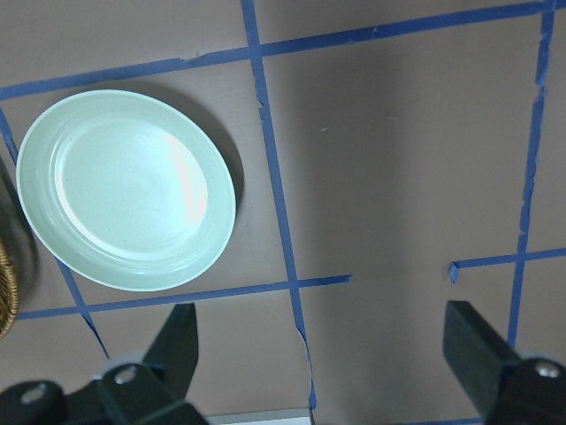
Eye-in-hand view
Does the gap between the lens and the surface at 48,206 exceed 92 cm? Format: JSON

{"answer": false}

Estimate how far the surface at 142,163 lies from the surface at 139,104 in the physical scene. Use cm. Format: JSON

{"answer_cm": 5.8}

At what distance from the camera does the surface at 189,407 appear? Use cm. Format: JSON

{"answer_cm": 8.1}

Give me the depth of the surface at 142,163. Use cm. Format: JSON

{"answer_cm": 38.0}

